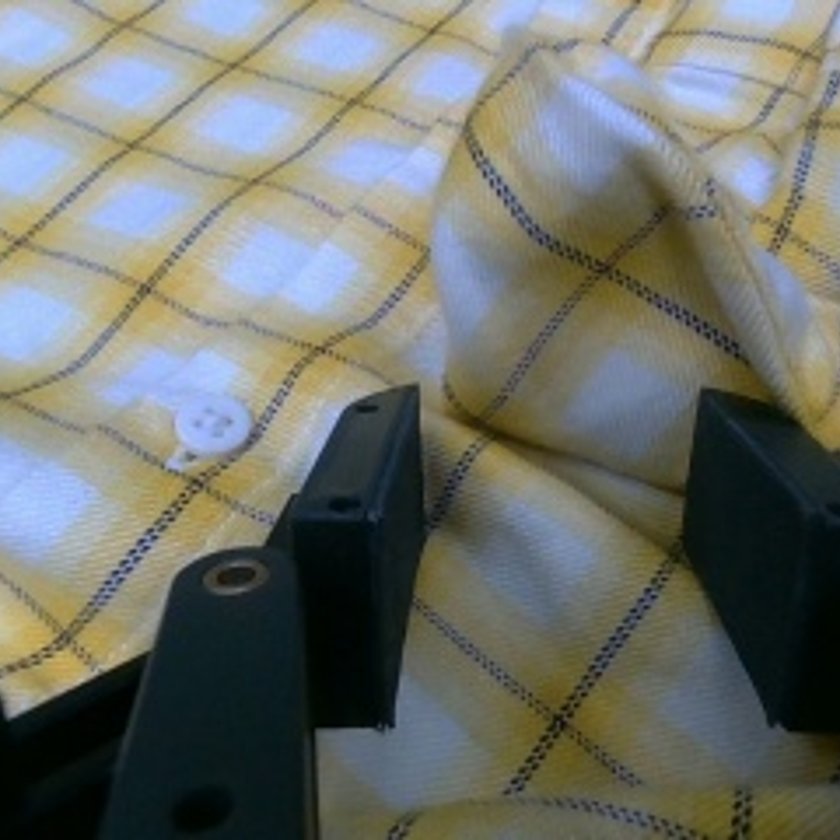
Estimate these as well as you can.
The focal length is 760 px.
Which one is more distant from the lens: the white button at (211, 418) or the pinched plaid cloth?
The pinched plaid cloth.

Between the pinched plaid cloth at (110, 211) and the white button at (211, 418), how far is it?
0.053 meters.

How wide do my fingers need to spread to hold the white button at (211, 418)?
0.011 meters.

